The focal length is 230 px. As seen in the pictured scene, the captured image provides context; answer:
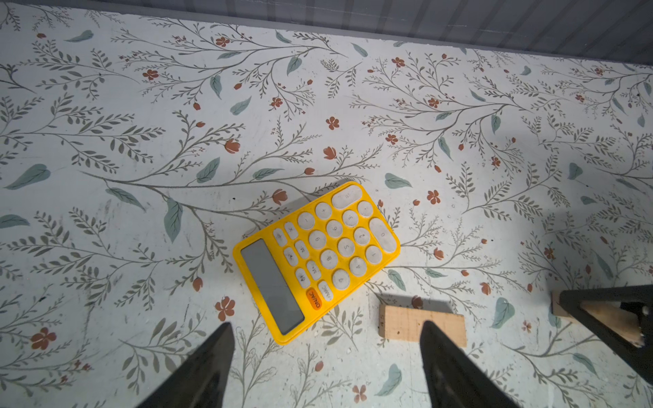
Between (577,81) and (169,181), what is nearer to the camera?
(169,181)

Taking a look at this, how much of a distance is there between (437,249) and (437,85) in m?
0.22

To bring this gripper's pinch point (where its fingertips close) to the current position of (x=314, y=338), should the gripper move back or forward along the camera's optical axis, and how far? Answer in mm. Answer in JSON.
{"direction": "forward", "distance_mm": 104}

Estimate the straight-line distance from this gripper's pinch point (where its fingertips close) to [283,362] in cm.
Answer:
12.3

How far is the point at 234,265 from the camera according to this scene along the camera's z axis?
207mm

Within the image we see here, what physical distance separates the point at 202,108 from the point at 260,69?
87 millimetres

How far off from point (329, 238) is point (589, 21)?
555 millimetres

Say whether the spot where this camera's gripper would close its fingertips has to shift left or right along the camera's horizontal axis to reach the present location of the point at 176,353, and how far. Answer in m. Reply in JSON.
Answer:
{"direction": "left", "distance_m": 0.118}

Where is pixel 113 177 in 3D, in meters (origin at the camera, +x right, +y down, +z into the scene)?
(-0.203, -0.023, 0.218)

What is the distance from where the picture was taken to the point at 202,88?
10.48 inches

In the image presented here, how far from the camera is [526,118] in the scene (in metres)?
0.33

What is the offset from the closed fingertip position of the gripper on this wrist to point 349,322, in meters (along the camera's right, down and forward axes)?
(0.021, 0.048, 0.112)

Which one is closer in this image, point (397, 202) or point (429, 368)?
point (429, 368)

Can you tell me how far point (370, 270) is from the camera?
0.21 metres

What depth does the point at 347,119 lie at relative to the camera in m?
0.28

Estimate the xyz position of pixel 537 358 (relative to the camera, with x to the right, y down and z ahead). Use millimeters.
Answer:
(202, 138, 219)

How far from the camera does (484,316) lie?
0.23m

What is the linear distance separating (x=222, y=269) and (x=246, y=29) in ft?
0.96

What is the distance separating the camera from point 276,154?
9.89 inches

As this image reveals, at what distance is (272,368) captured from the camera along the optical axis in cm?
18.6

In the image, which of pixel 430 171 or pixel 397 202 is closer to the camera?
pixel 397 202

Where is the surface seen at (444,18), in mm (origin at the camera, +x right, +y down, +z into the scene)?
(185, -274, 363)

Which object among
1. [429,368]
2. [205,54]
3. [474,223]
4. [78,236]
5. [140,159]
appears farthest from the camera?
[205,54]

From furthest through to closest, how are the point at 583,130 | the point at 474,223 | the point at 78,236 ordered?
the point at 583,130, the point at 474,223, the point at 78,236

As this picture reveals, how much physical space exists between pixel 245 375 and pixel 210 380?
131 millimetres

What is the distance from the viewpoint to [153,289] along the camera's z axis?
0.19m

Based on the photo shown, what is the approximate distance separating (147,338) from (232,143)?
17.9 centimetres
